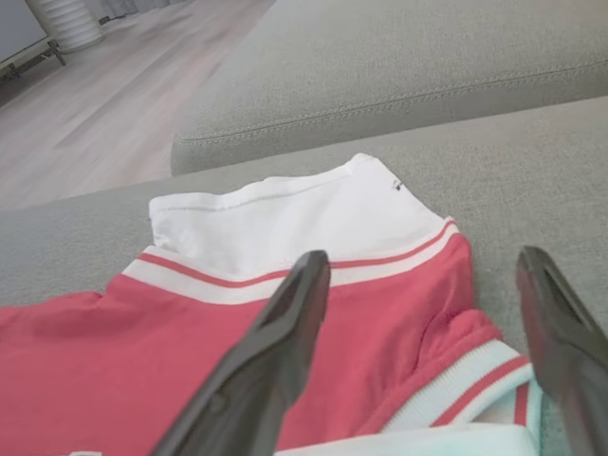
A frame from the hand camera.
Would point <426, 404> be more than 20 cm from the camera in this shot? no
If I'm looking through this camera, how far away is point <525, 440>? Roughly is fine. ~12 cm
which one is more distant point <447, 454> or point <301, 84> point <301, 84>
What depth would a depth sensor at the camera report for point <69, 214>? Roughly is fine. ~38 cm
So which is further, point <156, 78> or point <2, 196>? point <156, 78>
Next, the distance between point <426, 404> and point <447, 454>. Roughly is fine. ~2 cm
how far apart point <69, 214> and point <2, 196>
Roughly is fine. ~138 cm
